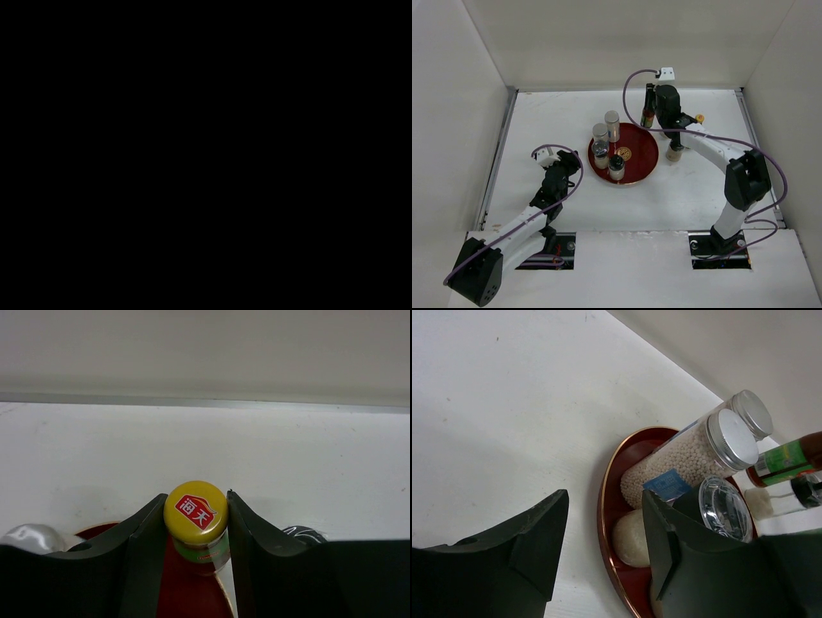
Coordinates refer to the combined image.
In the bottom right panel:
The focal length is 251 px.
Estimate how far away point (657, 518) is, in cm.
10.3
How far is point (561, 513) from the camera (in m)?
0.136
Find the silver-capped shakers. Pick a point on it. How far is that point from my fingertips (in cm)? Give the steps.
Where the fingertips would meet: pixel (604, 495), depth ≈ 14.9 cm
Silver-capped shakers: pixel (729, 438), depth ≈ 20.7 cm
Ahead = object depth − fingertip depth = 20.7 − 14.9 = 5.8 cm
Right of the fingertips ≈ 10.2 cm
Down from the fingertips ≈ -4.1 cm
Straight-line distance = √(ahead² + right² + down²) = √(5.8² + 10.2² + (-4.1)²) = 12.4 cm
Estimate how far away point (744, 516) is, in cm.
20.4
